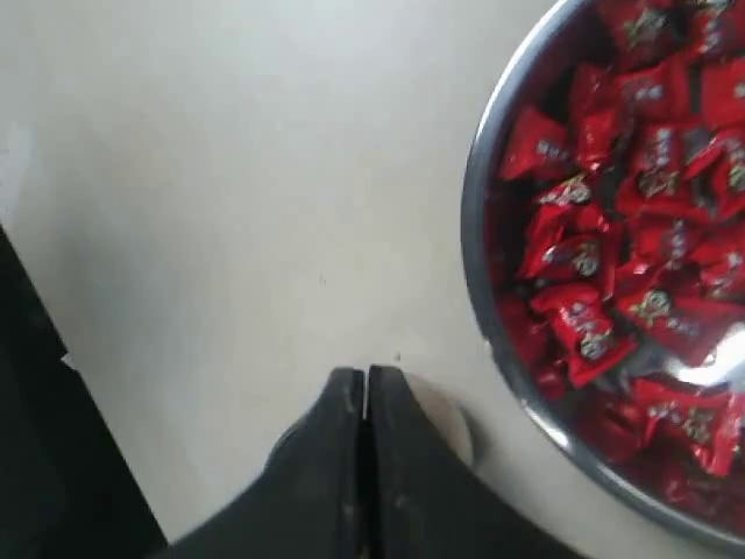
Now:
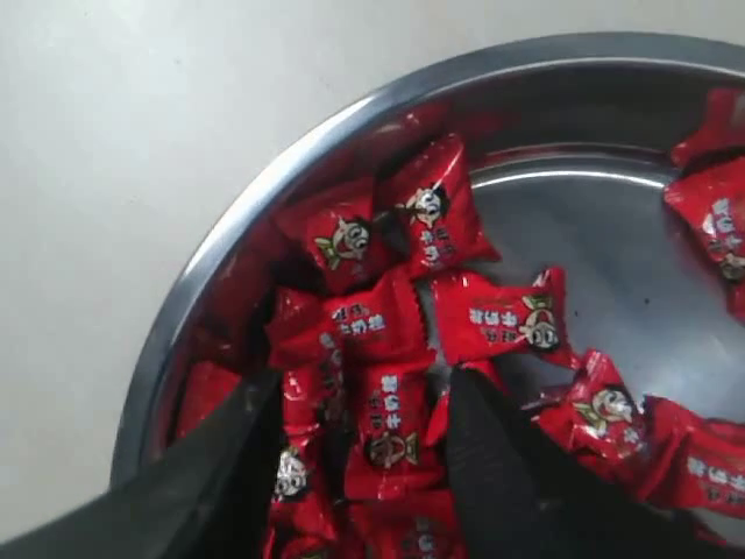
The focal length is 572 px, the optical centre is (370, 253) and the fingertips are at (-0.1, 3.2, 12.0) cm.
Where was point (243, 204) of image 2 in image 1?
out of view
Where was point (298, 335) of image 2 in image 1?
[593, 97]
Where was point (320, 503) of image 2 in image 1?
[598, 211]
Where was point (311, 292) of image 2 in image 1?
[604, 69]
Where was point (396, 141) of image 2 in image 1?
out of view
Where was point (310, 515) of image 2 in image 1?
[590, 217]
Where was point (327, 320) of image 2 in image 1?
[615, 89]
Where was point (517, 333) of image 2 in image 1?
out of view
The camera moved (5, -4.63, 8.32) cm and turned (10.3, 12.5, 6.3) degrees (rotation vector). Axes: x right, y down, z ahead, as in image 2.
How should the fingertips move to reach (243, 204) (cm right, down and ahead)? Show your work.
Same point in image 1: out of view, so can't triangulate
Depth ≈ 14.6 cm
Right of the camera = (x - centre x) · depth / focal length = (243 - 370) · 14.6 / 572 = -3.2 cm
Down from the camera = (y - centre y) · depth / focal length = (204 - 253) · 14.6 / 572 = -1.3 cm
From the fingertips = (right, down, depth) - fingertips = (-3.2, -1.3, 14.6) - (-0.1, 3.2, 12.0) = (-3.1, -4.5, 2.6) cm
Is that point where the fingertips would close? no
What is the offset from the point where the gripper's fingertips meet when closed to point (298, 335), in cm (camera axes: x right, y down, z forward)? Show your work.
Same point in image 1: (593, 97)
Lens distortion: small
With the camera's turn undone = (593, 97) rotated by (-10.3, -12.5, -6.3) degrees = (442, 194)
Shift in x = 442 - 298 = 144 px
Pixels from centre = 442 - 370 = 72 px
Depth = (focal length · move right - pixels from centre · move ahead) / shift = (572 · 5 - 72 · 8.32) / 144 = (2860 - 599.04) / 144 = 2260.96 / 144 = 15.7 cm
Right of the camera = (x - centre x) · depth / focal length = (298 - 370) · 15.7 / 572 = -2.0 cm
Down from the camera = (y - centre y) · depth / focal length = (335 - 253) · 15.7 / 572 = 2.3 cm
From the fingertips = (right, down, depth) - fingertips = (-2.0, 2.3, 15.7) - (-0.1, 3.2, 12.0) = (-1.9, -0.9, 3.7) cm
Is that point where the fingertips would close? no
